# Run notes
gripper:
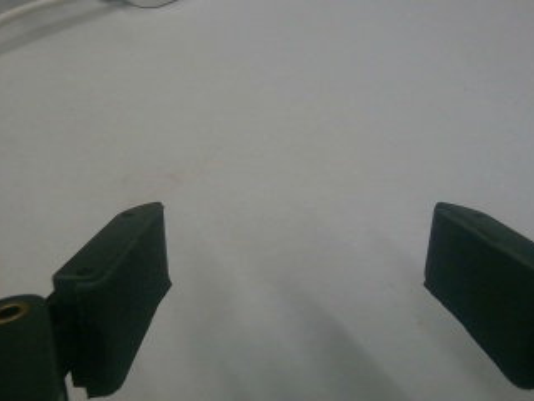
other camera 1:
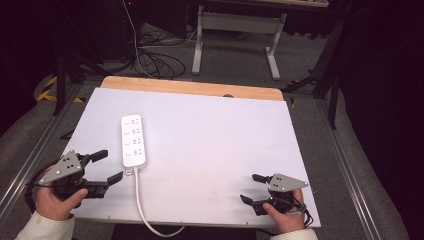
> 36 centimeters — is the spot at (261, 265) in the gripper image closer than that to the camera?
yes
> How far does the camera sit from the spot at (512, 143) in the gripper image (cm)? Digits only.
19.9
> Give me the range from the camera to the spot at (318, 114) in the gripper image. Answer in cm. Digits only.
21.7
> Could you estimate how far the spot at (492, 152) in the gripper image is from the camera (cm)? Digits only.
19.3
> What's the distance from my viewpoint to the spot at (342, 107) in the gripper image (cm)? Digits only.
22.1
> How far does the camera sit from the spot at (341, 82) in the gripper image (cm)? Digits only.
24.1
